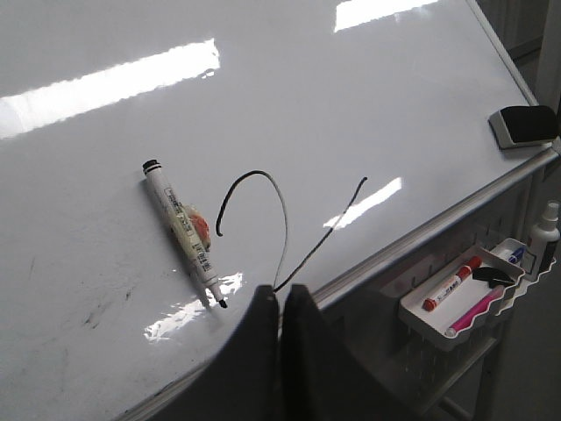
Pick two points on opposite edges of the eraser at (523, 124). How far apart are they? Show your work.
Physical size ≈ 6.0 cm
Edges: (521, 105), (526, 146)
Size in the image = √((526 − 521)² + (146 − 105)²) = 41 px
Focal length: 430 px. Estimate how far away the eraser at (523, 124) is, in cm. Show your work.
Depth = focal length × physical size / size in the image = 430 × 6.0 / 41 = 62.9 cm
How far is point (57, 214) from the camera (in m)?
0.34
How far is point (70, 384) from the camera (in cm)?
31.1
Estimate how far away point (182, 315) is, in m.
0.36
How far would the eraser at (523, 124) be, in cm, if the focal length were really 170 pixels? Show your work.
Depth = focal length × physical size / size in the image = 170 × 6.0 / 41 = 24.9 cm
